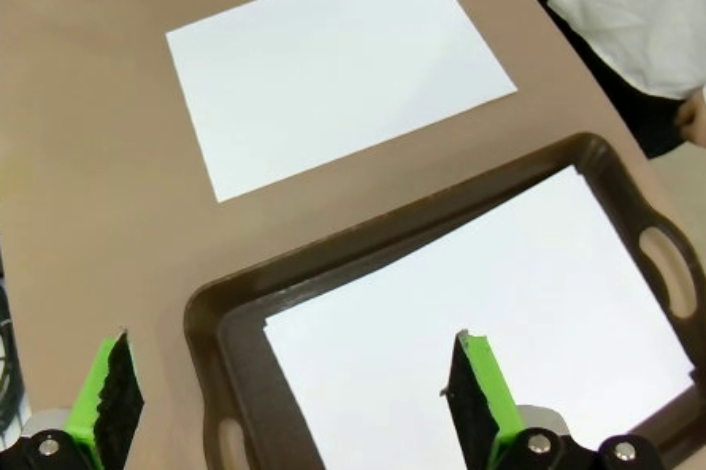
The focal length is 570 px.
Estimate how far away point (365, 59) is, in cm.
54.3
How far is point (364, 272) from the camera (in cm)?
44.9
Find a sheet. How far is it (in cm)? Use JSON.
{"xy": [345, 62], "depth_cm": 54.5}
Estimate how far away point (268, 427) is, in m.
0.406
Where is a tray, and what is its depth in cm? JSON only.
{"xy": [246, 389], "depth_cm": 42.1}
